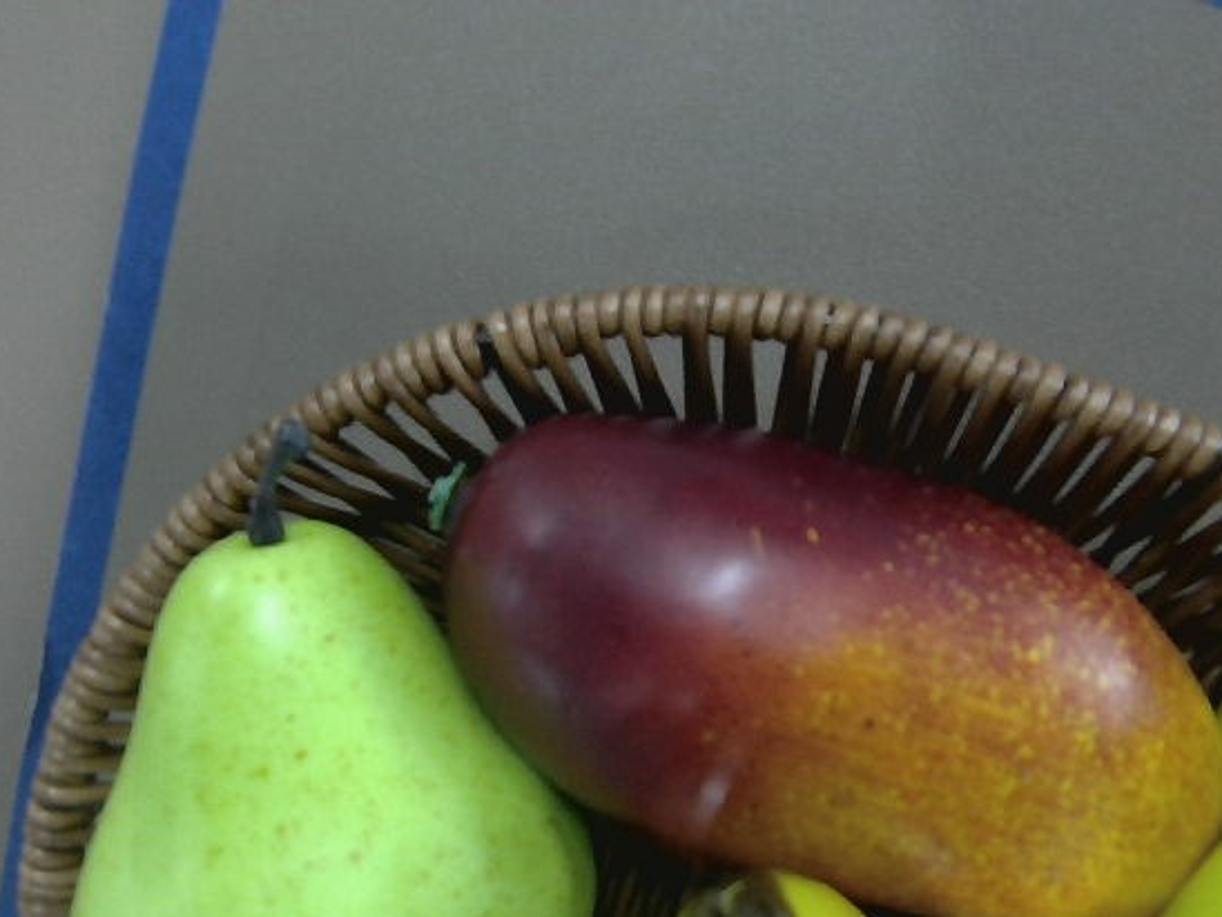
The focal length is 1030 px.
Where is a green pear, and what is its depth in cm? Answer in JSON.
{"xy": [333, 880], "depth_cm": 13.2}
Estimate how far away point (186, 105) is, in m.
0.188
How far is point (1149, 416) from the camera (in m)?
0.141
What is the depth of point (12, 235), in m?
0.197
